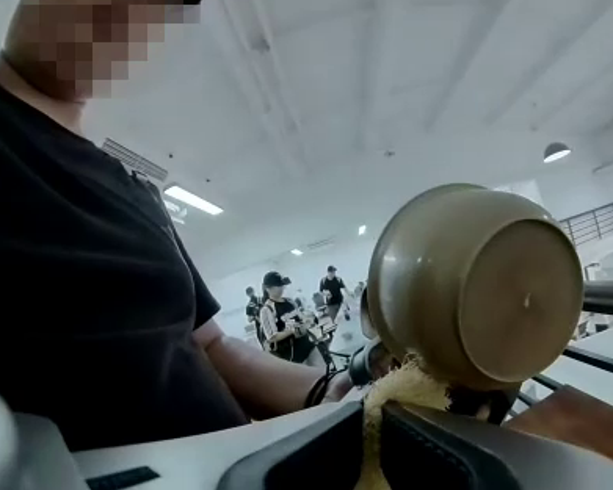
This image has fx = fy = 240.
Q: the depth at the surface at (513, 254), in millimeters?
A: Close to 73 millimeters.
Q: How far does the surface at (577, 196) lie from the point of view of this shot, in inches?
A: 131.9 inches from the camera.
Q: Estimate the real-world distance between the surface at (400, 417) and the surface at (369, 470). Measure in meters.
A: Best guess: 0.041 meters.
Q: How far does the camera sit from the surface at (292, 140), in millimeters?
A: About 3561 millimeters.
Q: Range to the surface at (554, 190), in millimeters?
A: Somewhere near 3538 millimeters.
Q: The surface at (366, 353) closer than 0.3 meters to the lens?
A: yep
